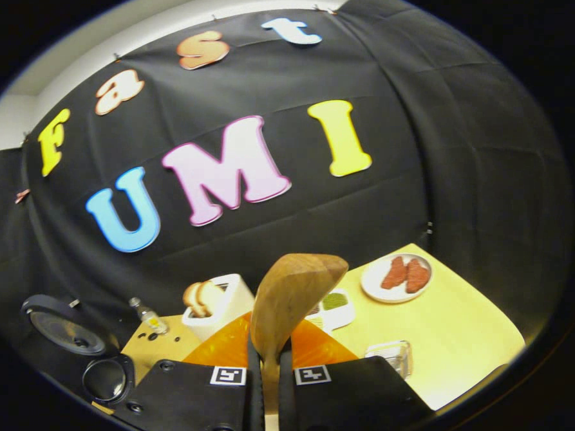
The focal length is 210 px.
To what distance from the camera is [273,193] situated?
665mm

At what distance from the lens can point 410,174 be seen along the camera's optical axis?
744 mm

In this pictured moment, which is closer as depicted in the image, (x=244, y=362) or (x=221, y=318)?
(x=244, y=362)

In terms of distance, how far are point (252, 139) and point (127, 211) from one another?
53.3 cm

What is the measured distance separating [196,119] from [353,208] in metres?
0.646

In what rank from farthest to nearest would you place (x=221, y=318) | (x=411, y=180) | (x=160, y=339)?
(x=411, y=180) → (x=160, y=339) → (x=221, y=318)

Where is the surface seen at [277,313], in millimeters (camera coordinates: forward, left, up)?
(78, 3, -47)

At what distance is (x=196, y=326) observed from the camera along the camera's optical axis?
366 mm

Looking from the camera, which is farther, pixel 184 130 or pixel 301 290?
pixel 184 130

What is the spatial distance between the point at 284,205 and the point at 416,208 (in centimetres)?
58.9

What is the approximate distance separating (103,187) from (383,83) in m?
1.224

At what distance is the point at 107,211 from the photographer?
55.4 cm

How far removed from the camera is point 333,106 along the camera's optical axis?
24.93 inches

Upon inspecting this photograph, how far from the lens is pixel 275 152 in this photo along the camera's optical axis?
25.09 inches

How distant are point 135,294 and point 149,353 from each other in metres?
0.318

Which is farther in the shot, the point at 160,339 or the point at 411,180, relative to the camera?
the point at 411,180

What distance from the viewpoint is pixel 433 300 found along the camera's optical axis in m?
0.360

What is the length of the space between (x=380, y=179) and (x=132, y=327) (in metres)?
1.311

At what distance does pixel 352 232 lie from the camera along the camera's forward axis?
2.446 feet

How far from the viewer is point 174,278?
67.5 centimetres

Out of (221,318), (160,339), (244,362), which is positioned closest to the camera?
(244,362)

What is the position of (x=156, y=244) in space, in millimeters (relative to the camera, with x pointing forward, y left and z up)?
(632, 468, -120)

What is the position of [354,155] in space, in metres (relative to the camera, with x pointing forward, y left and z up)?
(0.686, -0.243, 0.240)
